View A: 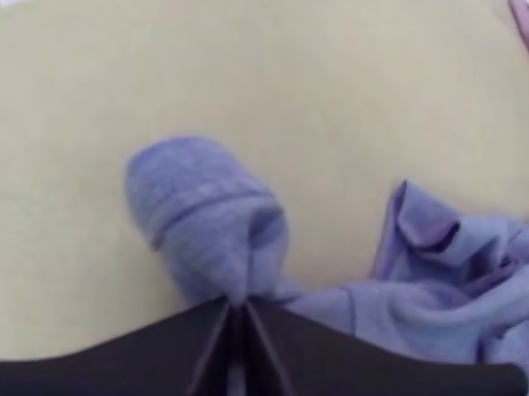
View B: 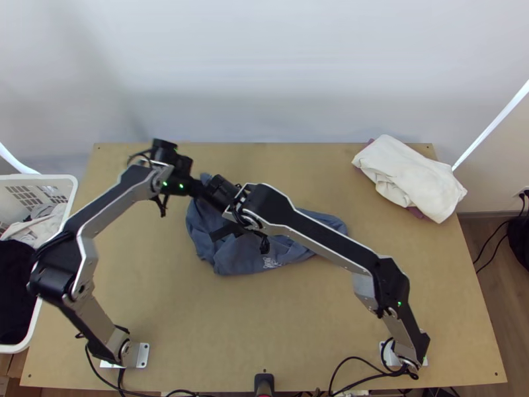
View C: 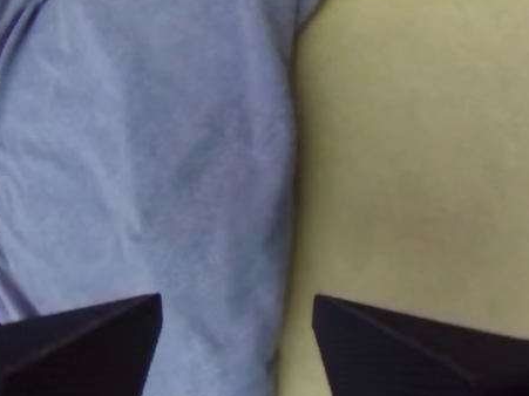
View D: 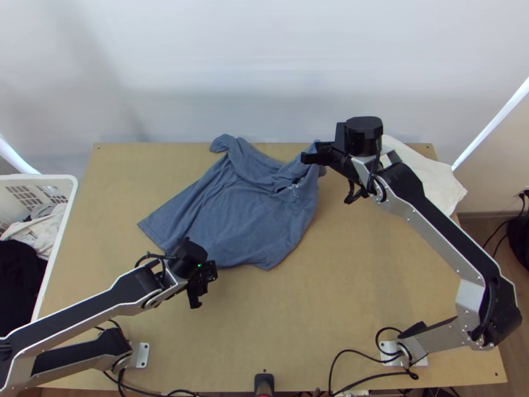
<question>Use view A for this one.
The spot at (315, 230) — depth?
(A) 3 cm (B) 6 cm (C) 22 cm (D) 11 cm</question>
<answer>(C) 22 cm</answer>
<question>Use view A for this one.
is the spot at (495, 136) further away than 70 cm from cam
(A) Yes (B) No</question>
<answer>(B) No</answer>
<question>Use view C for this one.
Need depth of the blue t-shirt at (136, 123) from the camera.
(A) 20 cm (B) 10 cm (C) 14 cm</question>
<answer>(A) 20 cm</answer>
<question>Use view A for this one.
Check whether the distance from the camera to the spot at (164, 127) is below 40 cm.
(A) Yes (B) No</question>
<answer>(A) Yes</answer>
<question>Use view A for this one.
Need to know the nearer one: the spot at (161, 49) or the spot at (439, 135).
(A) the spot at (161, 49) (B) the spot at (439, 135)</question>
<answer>(A) the spot at (161, 49)</answer>
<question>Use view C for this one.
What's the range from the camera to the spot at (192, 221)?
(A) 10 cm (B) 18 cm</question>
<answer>(B) 18 cm</answer>
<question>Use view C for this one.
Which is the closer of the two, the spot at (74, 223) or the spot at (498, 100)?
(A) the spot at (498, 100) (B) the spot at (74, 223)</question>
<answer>(A) the spot at (498, 100)</answer>
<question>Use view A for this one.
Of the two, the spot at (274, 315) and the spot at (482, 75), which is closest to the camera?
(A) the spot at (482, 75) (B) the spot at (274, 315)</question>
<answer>(B) the spot at (274, 315)</answer>
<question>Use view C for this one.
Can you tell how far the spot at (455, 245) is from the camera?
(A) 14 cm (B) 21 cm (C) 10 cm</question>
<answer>(A) 14 cm</answer>
